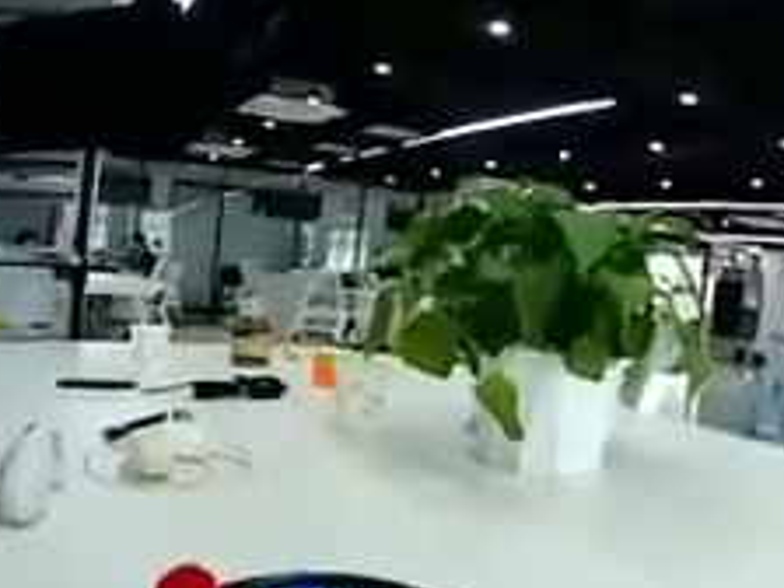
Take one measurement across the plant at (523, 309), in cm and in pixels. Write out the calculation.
True span ≈ 33.0 cm
Edges: (374, 323), (694, 294)
Span in pixels = √((694 − 374)² + (323 − 294)²) = 321 px
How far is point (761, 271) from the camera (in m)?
5.04
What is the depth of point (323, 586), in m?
0.22
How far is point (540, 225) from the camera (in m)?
0.67
